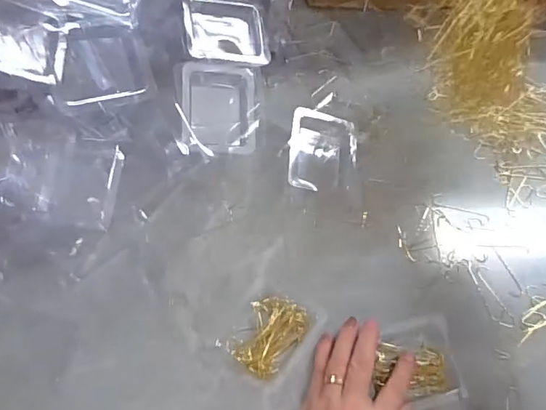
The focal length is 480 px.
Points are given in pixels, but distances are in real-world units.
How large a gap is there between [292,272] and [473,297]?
179 millimetres

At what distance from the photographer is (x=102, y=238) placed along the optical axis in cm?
48.6

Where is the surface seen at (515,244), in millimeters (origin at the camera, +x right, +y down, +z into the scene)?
(256, 42, 504)

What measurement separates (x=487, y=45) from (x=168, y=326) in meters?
0.370

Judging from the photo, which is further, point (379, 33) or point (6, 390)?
point (379, 33)

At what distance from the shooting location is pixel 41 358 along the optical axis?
1.427ft

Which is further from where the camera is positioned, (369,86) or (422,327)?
(369,86)

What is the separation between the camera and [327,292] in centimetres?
47.0

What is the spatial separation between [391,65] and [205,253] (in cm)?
33.9

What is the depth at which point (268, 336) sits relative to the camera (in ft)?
1.431

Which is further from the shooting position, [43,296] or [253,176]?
[253,176]

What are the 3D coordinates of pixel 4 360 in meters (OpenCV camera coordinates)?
(-0.237, 0.137, 0.432)

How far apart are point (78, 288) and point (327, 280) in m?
0.239

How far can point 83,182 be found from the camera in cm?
49.7

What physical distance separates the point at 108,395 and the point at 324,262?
231 mm

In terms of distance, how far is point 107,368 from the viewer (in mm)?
428

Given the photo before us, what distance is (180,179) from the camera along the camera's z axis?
1.716 feet

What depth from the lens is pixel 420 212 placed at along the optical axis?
0.514 m

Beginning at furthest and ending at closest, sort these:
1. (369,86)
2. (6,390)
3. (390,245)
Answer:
1. (369,86)
2. (390,245)
3. (6,390)

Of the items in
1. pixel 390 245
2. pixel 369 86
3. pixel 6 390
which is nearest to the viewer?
pixel 6 390

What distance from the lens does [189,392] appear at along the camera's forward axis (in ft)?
1.380

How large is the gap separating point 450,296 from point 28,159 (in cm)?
43.1

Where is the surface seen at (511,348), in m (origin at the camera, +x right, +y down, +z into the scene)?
(0.224, 0.134, 0.448)
